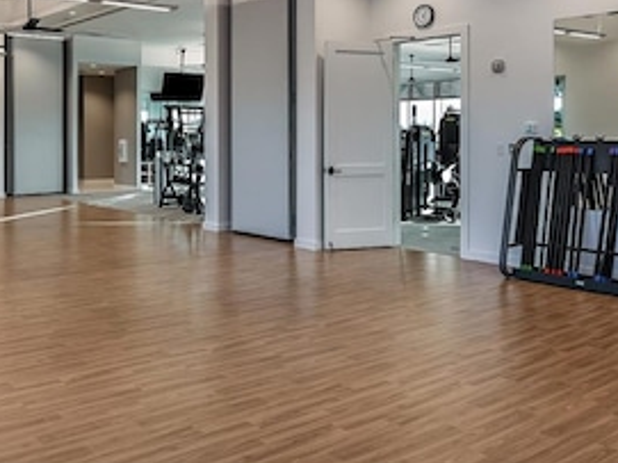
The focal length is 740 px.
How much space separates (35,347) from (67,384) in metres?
0.69

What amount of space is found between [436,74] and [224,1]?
4.95 metres

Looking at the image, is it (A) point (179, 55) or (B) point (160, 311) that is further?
(A) point (179, 55)

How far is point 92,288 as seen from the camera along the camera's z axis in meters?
5.90

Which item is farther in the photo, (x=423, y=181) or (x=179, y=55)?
(x=179, y=55)

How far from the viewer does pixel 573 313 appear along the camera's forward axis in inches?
229

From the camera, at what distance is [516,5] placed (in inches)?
288

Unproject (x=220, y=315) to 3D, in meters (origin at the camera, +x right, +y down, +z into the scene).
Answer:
(-0.62, 0.57, 5.18)

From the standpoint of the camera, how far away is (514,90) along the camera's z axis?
743 centimetres

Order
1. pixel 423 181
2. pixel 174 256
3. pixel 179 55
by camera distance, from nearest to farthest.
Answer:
pixel 174 256, pixel 423 181, pixel 179 55

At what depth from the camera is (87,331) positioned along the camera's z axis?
461 cm

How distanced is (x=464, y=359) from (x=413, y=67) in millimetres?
7890

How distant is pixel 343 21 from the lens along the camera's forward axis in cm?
835

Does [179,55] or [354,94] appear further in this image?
[179,55]

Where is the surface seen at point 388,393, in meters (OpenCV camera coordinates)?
(0.35, 0.76, 3.81)

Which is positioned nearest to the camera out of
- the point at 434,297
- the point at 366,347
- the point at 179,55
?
the point at 366,347

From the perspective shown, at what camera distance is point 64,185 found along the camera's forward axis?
573 inches

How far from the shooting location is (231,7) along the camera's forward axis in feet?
30.0

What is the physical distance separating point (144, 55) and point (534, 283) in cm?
1209

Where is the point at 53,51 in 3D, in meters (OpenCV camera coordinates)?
(-5.07, -3.58, 13.96)

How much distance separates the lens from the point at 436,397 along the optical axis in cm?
379

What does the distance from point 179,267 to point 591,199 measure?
3.62 meters

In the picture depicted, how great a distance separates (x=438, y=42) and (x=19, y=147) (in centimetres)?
848
